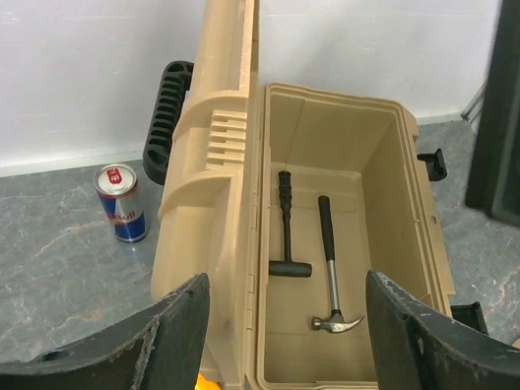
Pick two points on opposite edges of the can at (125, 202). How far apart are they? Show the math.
Actual span: about 4.5 cm
Edge pixels: (104, 207), (138, 200)
Span in pixels = sqrt((138 - 104)^2 + (207 - 200)^2) = 35 px
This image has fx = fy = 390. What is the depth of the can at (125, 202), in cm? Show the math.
Distance = focal length * actual span / span in pixels = 390 * 4.5 / 35 = 50.1 cm
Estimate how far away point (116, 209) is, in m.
0.510
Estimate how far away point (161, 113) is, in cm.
34.1
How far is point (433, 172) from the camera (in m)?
0.604
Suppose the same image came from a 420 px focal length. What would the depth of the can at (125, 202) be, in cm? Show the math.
Distance = focal length * actual span / span in pixels = 420 * 4.5 / 35 = 54.0 cm
